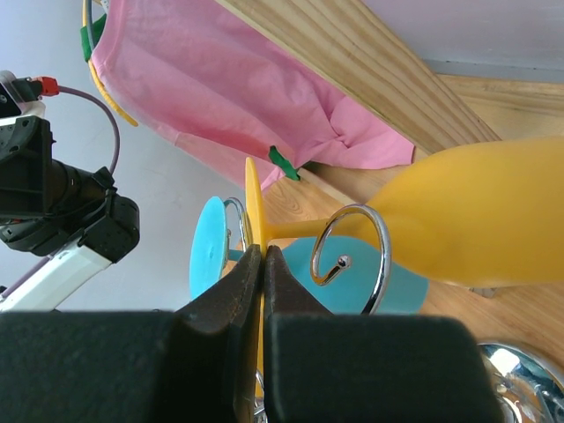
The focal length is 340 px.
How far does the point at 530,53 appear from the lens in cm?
42.7

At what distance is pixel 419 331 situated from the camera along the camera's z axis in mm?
32

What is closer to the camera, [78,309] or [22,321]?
[22,321]

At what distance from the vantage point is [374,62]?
0.225 metres

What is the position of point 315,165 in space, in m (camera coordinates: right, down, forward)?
(0.076, -0.094, 0.734)

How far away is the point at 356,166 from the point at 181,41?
1.169 ft

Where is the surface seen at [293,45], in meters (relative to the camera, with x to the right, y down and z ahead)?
(0.008, -0.097, 0.201)

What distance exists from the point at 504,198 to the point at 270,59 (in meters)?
0.577

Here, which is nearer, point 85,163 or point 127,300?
point 85,163

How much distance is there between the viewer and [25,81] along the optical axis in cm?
35.2

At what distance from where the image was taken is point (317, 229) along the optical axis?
0.501ft

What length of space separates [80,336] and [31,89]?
1.397ft

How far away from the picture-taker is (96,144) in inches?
29.25

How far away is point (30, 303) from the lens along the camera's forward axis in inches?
18.31

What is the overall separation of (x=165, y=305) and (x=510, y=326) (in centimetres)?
87.2

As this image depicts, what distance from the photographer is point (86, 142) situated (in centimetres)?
73.3

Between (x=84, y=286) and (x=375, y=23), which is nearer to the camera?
(x=375, y=23)

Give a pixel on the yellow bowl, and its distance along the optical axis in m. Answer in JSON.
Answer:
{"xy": [480, 212], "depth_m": 0.128}
